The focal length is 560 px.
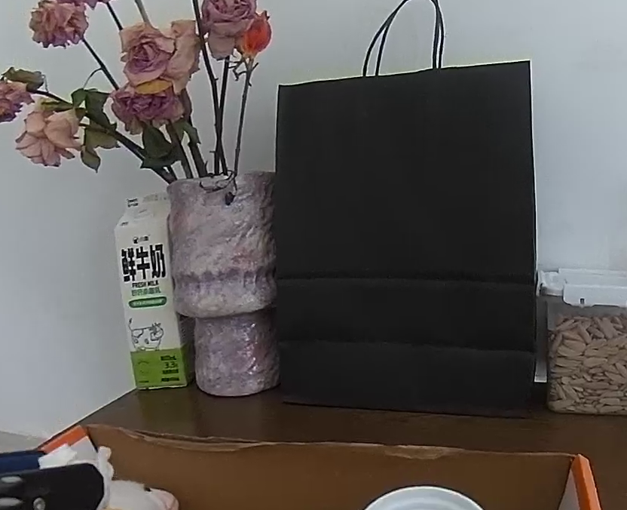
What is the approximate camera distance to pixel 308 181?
0.545m

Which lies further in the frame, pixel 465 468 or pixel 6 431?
pixel 6 431

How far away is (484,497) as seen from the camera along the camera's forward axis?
26.7 centimetres

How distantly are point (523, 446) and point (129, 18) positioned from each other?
29.48 inches

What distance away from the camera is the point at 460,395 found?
49.2cm

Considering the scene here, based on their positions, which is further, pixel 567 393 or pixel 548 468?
pixel 567 393

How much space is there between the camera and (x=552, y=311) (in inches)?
18.21

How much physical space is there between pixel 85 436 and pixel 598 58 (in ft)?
1.909

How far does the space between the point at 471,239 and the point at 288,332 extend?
0.203m

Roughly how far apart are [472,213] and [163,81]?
0.305 m

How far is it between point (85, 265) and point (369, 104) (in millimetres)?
514

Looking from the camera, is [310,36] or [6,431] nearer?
[310,36]

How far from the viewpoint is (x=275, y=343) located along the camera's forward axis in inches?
24.62

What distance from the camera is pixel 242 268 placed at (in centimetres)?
58.0

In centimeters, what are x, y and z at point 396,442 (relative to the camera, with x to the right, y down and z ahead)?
(6.8, 15.8, 45.2)

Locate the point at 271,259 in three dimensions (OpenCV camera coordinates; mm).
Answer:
(-44, 4, 599)

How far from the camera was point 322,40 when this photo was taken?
24.80 inches

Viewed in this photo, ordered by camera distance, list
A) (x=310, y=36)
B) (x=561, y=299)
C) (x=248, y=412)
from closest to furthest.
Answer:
(x=561, y=299) < (x=248, y=412) < (x=310, y=36)

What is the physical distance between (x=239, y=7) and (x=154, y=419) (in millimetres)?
415

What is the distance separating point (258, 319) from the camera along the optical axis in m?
0.606

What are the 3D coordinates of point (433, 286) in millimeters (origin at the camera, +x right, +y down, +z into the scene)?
(108, 27, 499)

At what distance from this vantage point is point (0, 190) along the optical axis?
0.887 metres

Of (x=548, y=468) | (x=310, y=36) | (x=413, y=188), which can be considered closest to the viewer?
(x=548, y=468)
